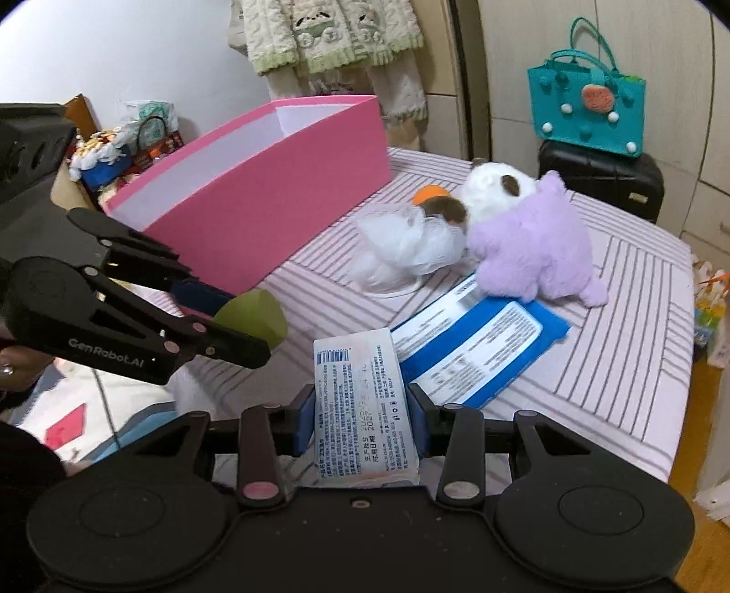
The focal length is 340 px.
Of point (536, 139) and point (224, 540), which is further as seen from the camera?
point (536, 139)

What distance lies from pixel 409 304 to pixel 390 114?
3.712 feet

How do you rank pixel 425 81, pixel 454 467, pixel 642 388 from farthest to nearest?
pixel 425 81, pixel 642 388, pixel 454 467

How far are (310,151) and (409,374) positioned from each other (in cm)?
21.7

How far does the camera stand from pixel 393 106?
3.544 feet

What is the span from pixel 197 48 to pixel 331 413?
5.176ft

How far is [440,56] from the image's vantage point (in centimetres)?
90.7

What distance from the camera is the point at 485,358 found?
0.627 feet

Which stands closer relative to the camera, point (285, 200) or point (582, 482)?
point (582, 482)

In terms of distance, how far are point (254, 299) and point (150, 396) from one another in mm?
513

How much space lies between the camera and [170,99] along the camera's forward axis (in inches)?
40.20

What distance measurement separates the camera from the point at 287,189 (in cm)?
28.4

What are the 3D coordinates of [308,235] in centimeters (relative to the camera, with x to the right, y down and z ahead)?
(-5.1, -8.2, 32.7)

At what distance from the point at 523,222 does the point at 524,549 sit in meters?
0.21

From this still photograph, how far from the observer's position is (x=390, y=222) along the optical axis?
0.759 feet

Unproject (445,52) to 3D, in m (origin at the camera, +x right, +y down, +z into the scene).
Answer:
(0.299, -0.920, 0.884)

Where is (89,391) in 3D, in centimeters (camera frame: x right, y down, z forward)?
(-60.8, 16.4, 57.4)

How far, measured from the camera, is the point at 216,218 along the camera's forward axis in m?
0.25

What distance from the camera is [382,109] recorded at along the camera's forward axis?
110.9cm

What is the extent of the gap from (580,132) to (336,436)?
88.0 centimetres

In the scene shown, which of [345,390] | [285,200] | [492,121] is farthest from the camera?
[492,121]

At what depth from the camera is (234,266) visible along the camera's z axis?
27.9 centimetres
